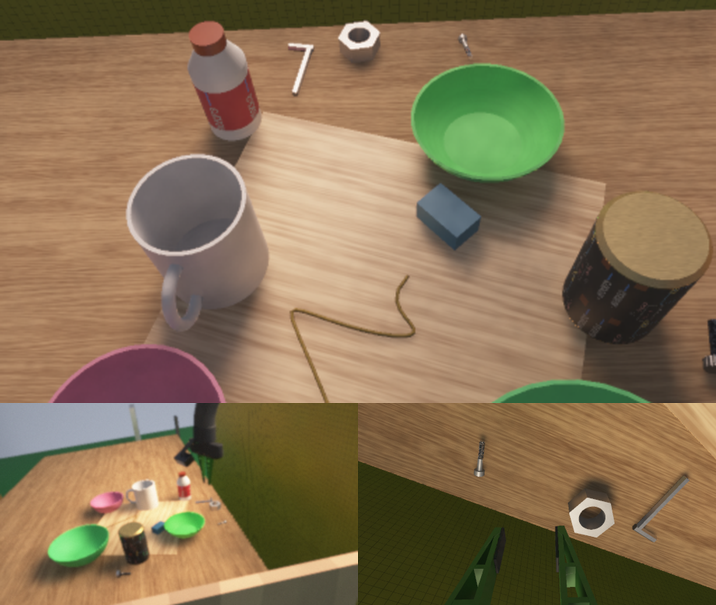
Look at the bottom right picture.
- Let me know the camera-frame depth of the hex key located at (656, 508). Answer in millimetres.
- 254 mm
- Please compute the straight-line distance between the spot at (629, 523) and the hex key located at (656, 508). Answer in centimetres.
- 3.2 cm
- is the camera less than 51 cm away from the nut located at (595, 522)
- yes
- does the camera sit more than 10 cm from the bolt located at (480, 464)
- yes
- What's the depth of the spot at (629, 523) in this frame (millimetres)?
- 271 mm
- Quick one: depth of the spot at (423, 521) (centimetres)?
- 59.2 cm
